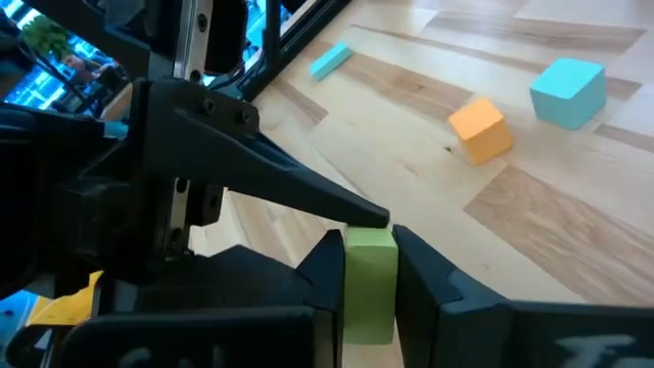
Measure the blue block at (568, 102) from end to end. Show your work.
Actual span ≈ 4.5 cm
Opposite edges: (568, 58), (568, 128)
Span in pixels = 128 − 58 = 70 px
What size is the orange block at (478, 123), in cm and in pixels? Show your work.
Actual span ≈ 4.2 cm
Opposite edges: (468, 105), (497, 155)
Span in pixels = √((497 − 468)² + (155 − 105)²) = 58 px
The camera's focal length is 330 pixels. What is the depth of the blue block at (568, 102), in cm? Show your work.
Distance from the camera = focal length × actual span / span in pixels = 330 × 4.5 / 70 = 21.2 cm
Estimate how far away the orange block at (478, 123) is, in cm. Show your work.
Distance from the camera = focal length × actual span / span in pixels = 330 × 4.2 / 58 = 23.9 cm
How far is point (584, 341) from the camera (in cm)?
3.6
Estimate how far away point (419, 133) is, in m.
0.303
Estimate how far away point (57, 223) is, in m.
0.107
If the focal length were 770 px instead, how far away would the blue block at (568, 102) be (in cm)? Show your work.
Distance from the camera = focal length × actual span / span in pixels = 770 × 4.5 / 70 = 49.5 cm
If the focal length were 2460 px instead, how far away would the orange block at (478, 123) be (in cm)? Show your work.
Distance from the camera = focal length × actual span / span in pixels = 2460 × 4.2 / 58 = 178.1 cm
